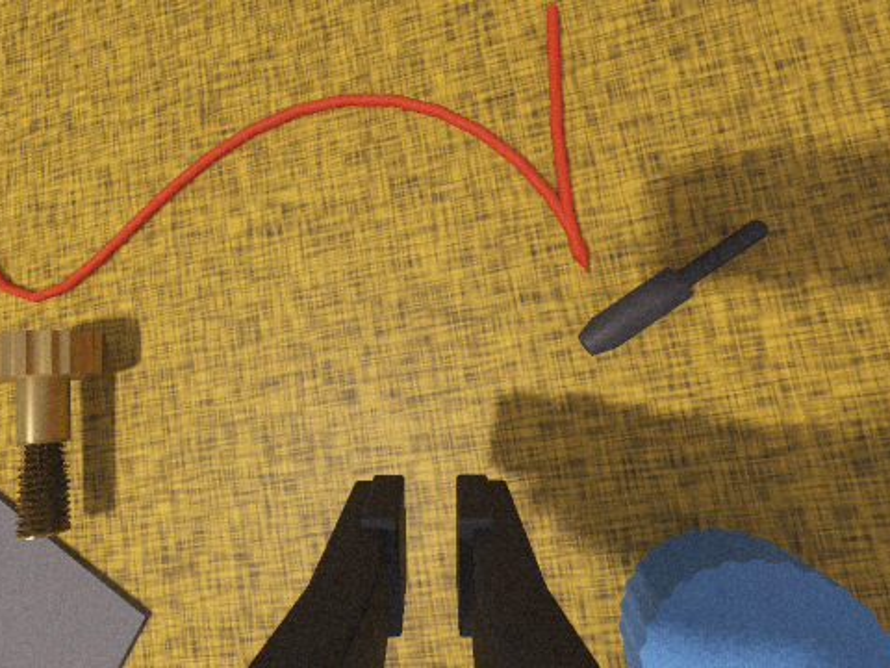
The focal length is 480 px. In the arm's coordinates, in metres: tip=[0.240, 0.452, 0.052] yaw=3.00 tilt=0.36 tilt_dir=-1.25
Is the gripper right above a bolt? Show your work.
Bolt: at (41, 412)
Where the gripper would land: (466, 471)
Error right in the picture ≈ -0.144 m
Error up in the picture ≈ 0.021 m
Picture right, in the arm's axes = (cos(yaw), sin(yaw)) = (cos(3.00), sin(3.00)) = (-0.990, 0.141)
Picture up, in the arm's axes = (-sin(yaw), cos(yaw)) = (-0.141, -0.990)
Move = error right × picture right + error up × picture up = -0.144 × (-0.990, 0.141) + 0.021 × (-0.141, -0.990) = (0.140, -0.041) m
New position = tip + move = (0.240, 0.452) + (0.140, -0.041) = (0.380, 0.411) m
Distance to move = √(0.140² + (-0.041)²) = 0.146 m
Lined up (within 0.02 m)? 0.146 ≥ 0.02, so no
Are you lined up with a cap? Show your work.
Cap: at (744, 609)
Where the gripper would land: (466, 471)
Error right in the picture ≈ 0.073 m
Error up in the picture ≈ -0.028 m
Picture right, in the arm's axes = (cos(yaw), sin(yaw)) = (cos(3.00), sin(3.00)) = (-0.990, 0.141)
Picture up, in the arm's axes = (-sin(yaw), cos(yaw)) = (-0.141, -0.990)
Move = error right × picture right + error up × picture up = 0.073 × (-0.990, 0.141) + (-0.028) × (-0.141, -0.990) = (-0.068, 0.038) m
New position = tip + move = (0.240, 0.452) + (-0.068, 0.038) = (0.172, 0.490) m
Distance to move = √((-0.068)² + 0.038²) = 0.078 m
Lined up (within 0.02 m)? 0.078 ≥ 0.02, so no
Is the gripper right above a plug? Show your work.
Plug: at (662, 294)
Where the gripper would land: (466, 471)
Error right in the picture ≈ 0.062 m
Error up in the picture ≈ 0.055 m
Picture right, in the arm's axes = (cos(yaw), sin(yaw)) = (cos(3.00), sin(3.00)) = (-0.990, 0.141)
Picture up, in the arm's axes = (-sin(yaw), cos(yaw)) = (-0.141, -0.990)
Move = error right × picture right + error up × picture up = 0.062 × (-0.990, 0.141) + 0.055 × (-0.141, -0.990) = (-0.069, -0.046) m
New position = tip + move = (0.240, 0.452) + (-0.069, -0.046) = (0.171, 0.406) m
Distance to move = √((-0.069)² + (-0.046)²) = 0.083 m
Lined up (within 0.02 m)? 0.083 ≥ 0.02, so no
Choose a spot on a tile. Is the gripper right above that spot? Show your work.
Tile: at (4, 598)
Where the gripper would land: (466, 471)
Error right in the picture ≈ -0.180 m
Error up in the picture ≈ -0.052 m
Picture right, in the arm's axes = (cos(yaw), sin(yaw)) = (cos(3.00), sin(3.00)) = (-0.990, 0.141)
Picture up, in the arm's axes = (-sin(yaw), cos(yaw)) = (-0.141, -0.990)
Move = error right × picture right + error up × picture up = -0.180 × (-0.990, 0.141) + (-0.052) × (-0.141, -0.990) = (0.186, 0.026) m
New position = tip + move = (0.240, 0.452) + (0.186, 0.026) = (0.426, 0.478) m
Distance to move = √(0.186² + 0.026²) = 0.188 m
Lined up (within 0.02 m)? 0.188 ≥ 0.02, so no
